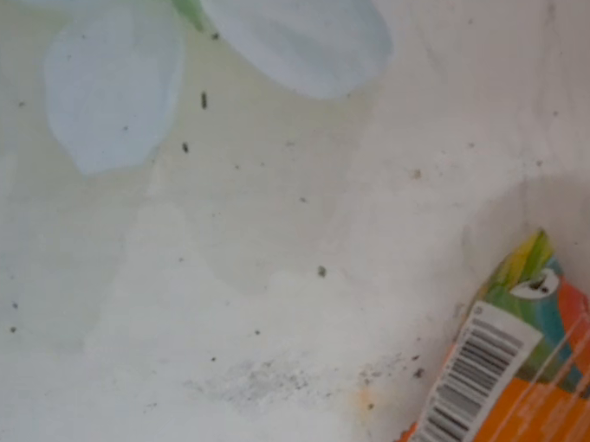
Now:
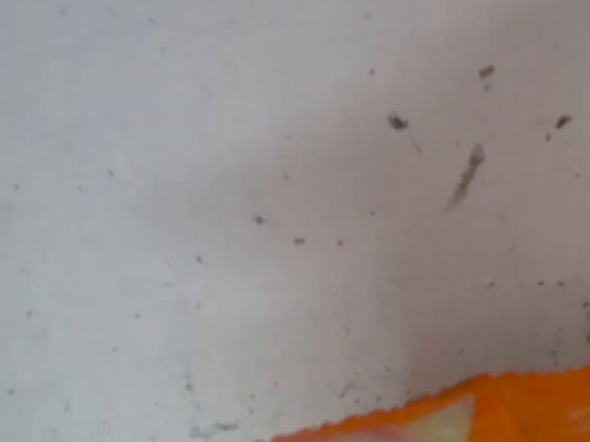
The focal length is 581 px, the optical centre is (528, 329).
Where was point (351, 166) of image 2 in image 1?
out of view
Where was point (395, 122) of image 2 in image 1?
out of view
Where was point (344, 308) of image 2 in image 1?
out of view
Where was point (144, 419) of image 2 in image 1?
out of view
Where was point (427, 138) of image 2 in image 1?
out of view
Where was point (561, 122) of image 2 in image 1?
out of view
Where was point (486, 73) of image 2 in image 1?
out of view
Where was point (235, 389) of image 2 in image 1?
out of view
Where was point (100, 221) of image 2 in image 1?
out of view
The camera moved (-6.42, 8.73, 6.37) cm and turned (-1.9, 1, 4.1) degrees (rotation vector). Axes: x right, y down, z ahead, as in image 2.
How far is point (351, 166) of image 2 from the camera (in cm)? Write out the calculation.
Match in image 1: out of view, so can't triangulate
Estimated depth: about 10.0 cm
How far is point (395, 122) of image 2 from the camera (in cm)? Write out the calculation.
Match in image 1: out of view, so can't triangulate
Estimated depth: about 9.8 cm
